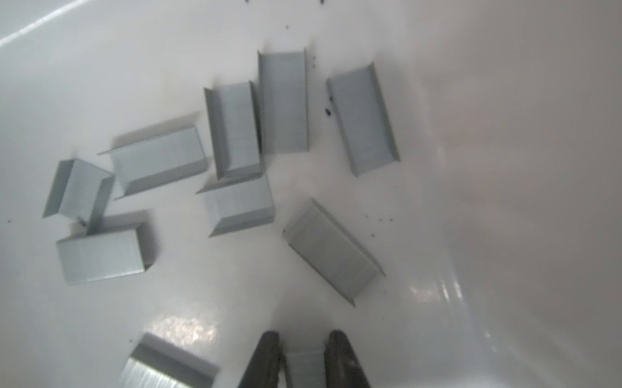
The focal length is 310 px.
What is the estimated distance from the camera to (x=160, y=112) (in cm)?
8.4

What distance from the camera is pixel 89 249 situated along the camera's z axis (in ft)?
0.288

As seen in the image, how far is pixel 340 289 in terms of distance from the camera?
0.313ft

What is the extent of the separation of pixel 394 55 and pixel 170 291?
0.090 metres

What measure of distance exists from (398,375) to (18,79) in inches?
5.45

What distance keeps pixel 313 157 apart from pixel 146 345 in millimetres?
73

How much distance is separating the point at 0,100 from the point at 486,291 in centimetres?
14.8

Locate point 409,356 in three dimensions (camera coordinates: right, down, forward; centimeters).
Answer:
(3.0, 4.7, 10.1)

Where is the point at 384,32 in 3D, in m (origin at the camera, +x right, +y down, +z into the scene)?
(0.020, -0.041, 0.080)

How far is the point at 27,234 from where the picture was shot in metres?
0.089

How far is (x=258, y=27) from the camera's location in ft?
0.262

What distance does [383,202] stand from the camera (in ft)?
0.296

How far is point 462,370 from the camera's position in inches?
4.03

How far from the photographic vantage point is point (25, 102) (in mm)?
82

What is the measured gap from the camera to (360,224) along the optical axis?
0.092 m

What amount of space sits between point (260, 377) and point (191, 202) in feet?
0.151

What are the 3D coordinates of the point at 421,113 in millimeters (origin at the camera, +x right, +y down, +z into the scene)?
(30, -21, 83)

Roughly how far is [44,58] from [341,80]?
0.082 m
